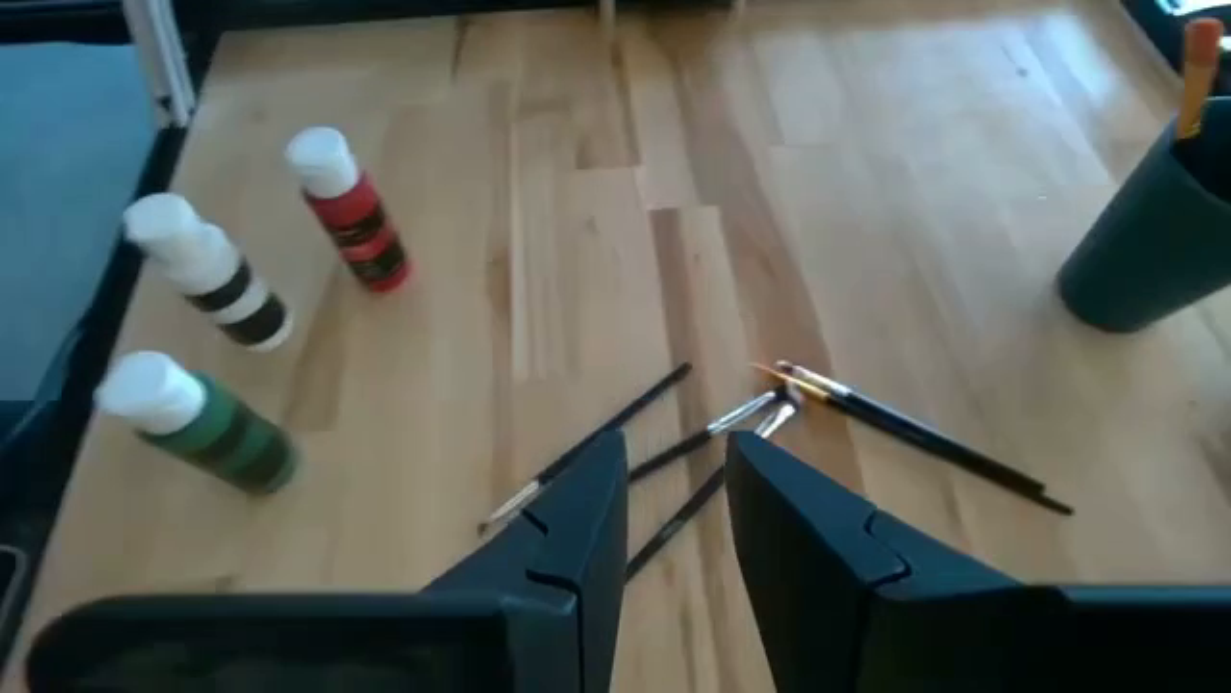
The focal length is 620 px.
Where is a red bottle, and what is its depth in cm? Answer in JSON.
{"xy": [339, 193], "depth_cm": 30.4}
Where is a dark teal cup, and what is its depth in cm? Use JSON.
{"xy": [1147, 262], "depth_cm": 30.5}
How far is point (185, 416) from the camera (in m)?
0.243
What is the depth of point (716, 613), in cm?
28.5
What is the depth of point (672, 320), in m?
0.360
